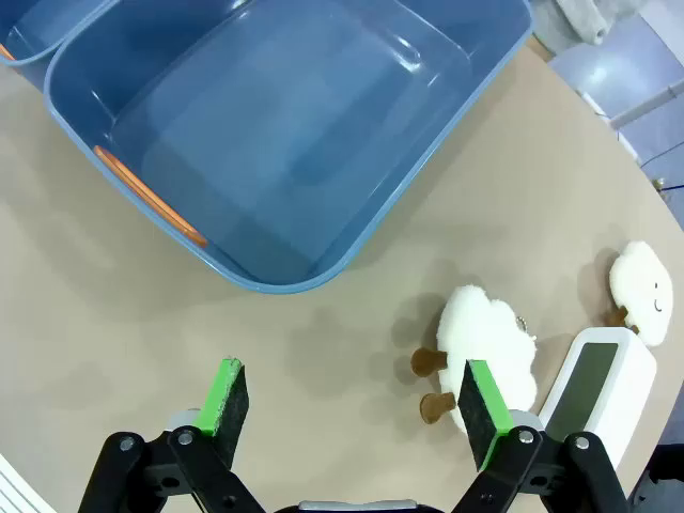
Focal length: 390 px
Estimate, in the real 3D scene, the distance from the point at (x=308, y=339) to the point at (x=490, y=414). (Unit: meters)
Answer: 0.160
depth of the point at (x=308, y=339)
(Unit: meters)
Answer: 0.248
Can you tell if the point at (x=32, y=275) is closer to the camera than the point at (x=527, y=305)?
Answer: yes
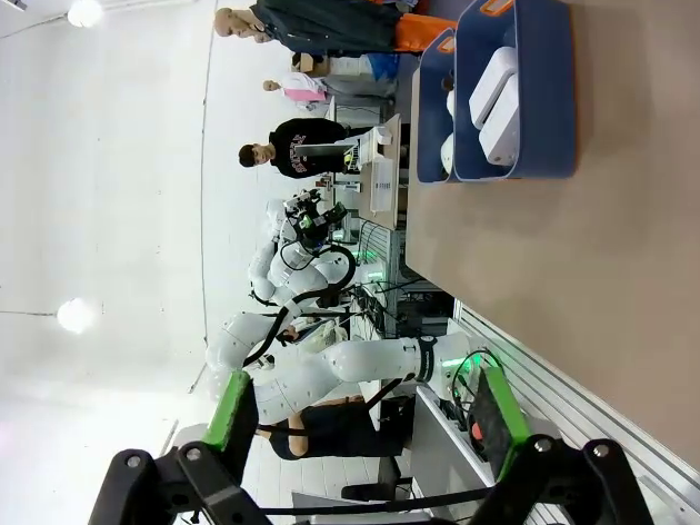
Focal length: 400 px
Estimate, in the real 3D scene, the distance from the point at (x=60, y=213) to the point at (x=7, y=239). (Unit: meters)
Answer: 0.905
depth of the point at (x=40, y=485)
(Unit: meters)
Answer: 2.383
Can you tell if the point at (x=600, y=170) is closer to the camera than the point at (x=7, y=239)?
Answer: yes
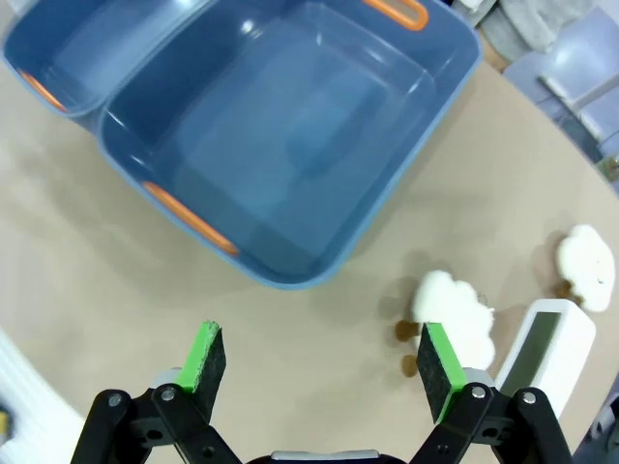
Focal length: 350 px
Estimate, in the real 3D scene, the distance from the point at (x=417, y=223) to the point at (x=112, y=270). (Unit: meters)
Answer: 0.287
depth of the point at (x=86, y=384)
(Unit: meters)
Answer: 0.272
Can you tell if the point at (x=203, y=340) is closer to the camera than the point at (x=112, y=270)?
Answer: yes
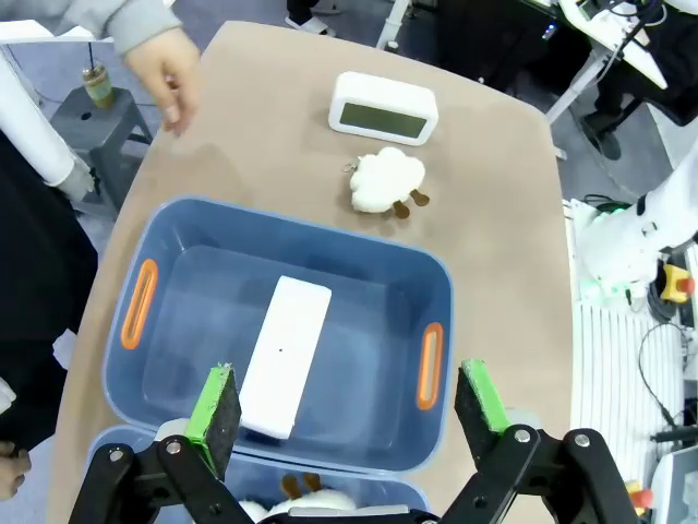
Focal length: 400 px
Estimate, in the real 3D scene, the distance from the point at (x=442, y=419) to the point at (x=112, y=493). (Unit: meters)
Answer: 0.262
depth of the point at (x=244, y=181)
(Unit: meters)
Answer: 0.402
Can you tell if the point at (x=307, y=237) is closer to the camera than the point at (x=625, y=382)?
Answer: yes
